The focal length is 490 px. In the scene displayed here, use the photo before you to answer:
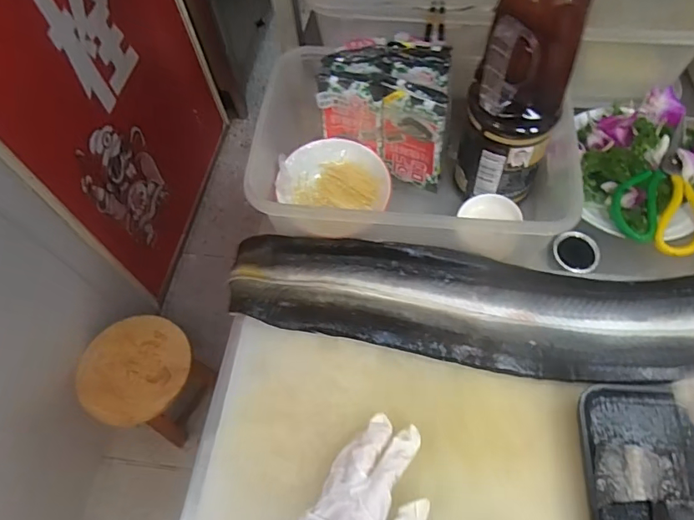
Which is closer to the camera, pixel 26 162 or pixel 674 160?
pixel 674 160

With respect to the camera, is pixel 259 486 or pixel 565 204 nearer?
pixel 259 486

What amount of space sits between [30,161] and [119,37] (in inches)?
14.05

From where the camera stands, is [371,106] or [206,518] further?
[371,106]

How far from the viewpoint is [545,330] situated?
495 mm

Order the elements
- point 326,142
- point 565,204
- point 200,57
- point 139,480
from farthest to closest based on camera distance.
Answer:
point 200,57, point 139,480, point 326,142, point 565,204

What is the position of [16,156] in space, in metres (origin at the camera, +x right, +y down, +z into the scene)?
(-0.576, -0.181, 0.944)

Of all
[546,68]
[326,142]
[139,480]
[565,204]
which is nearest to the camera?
[546,68]

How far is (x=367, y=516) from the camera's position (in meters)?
0.393

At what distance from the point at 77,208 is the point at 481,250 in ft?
2.943

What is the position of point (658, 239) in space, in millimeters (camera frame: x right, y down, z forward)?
(340, -22, 506)

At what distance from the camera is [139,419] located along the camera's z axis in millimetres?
1121

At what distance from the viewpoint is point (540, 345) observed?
19.37 inches

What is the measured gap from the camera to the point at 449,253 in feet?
1.795

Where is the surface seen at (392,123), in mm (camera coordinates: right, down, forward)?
(54, -156, 569)

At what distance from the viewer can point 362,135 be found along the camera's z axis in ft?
1.937

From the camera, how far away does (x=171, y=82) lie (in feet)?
4.606

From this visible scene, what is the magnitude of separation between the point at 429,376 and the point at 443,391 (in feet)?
0.066

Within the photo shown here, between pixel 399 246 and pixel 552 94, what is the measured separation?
217 millimetres

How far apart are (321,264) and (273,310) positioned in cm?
7.3

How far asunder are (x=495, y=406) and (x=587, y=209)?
260 millimetres

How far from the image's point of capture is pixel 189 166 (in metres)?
1.520

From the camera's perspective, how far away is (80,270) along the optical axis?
1142 millimetres
